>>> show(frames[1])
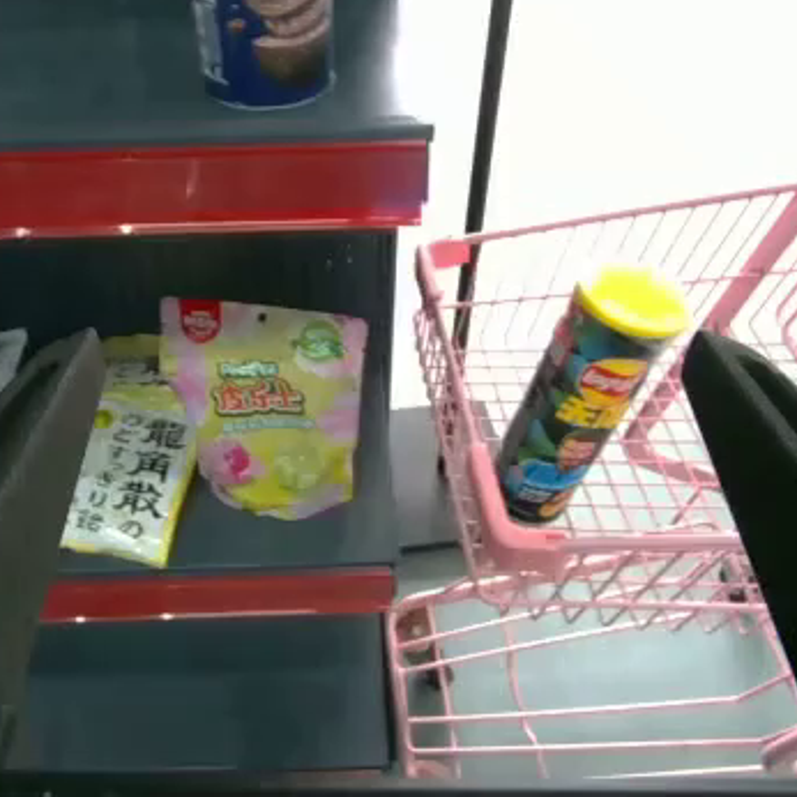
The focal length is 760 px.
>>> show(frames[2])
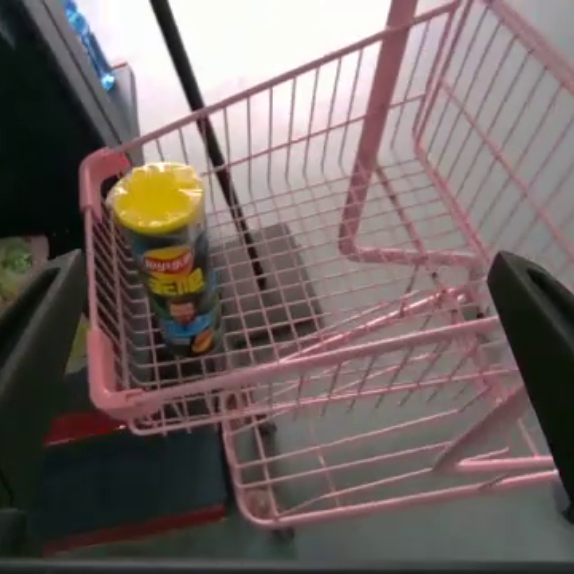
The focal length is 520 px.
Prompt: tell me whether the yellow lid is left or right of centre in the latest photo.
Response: left

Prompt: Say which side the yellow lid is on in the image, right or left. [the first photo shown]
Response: right

